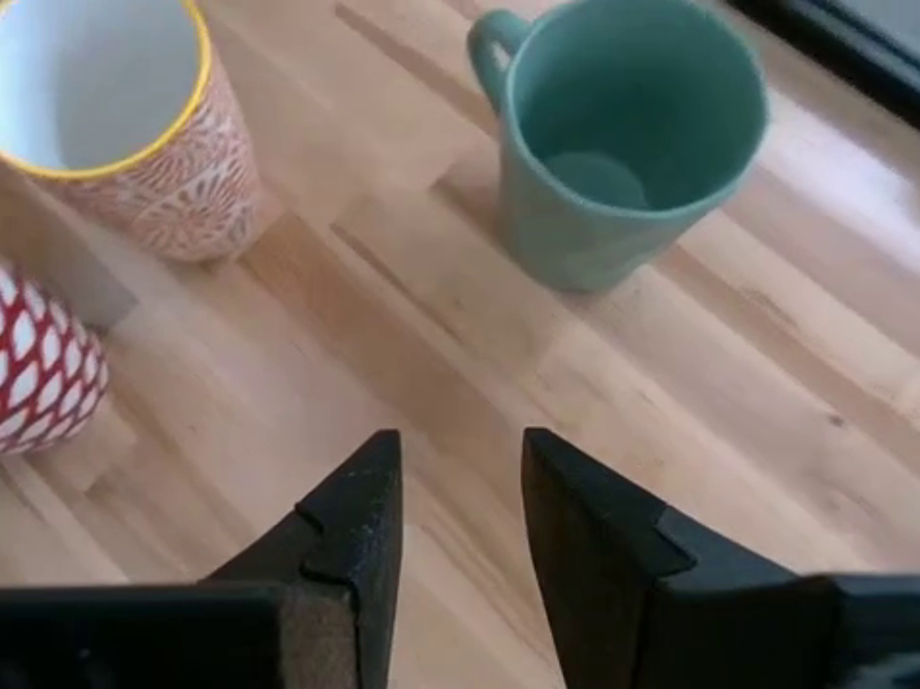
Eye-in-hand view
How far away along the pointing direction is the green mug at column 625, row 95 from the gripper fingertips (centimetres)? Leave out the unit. 18.2
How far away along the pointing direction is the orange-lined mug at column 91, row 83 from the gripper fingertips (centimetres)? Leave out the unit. 15.3
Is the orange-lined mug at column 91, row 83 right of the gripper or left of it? left
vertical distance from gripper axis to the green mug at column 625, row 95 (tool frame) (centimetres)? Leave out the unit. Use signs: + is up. +6.3
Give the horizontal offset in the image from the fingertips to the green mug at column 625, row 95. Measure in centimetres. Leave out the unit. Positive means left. -7.8
